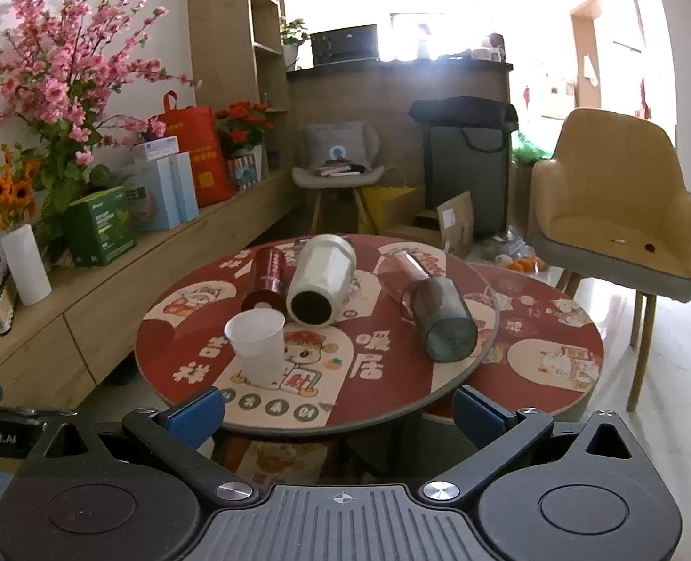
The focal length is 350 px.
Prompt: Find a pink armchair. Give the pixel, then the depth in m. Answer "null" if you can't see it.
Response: null

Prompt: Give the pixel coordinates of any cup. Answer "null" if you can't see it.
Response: 256,346

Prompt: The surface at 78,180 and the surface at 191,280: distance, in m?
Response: 0.631

